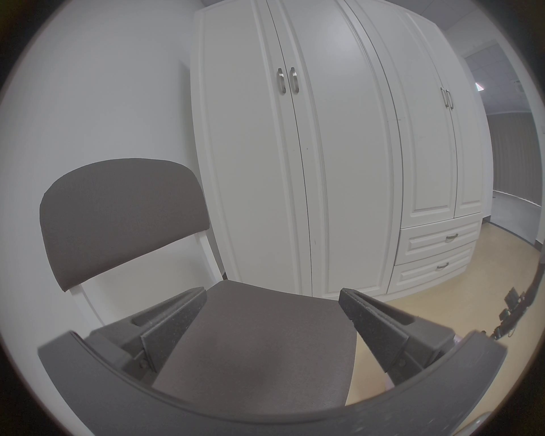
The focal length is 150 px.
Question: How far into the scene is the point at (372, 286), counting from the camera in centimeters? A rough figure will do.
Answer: 60

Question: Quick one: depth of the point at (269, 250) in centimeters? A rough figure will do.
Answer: 60

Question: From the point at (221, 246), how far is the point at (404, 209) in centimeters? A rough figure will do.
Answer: 79

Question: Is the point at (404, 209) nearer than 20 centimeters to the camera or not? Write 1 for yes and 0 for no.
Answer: 0

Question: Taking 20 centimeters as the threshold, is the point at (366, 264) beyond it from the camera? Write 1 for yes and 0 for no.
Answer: 1

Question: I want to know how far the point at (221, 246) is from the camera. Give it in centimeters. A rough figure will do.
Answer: 62

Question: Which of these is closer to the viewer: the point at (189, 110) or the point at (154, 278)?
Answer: point at (154, 278)

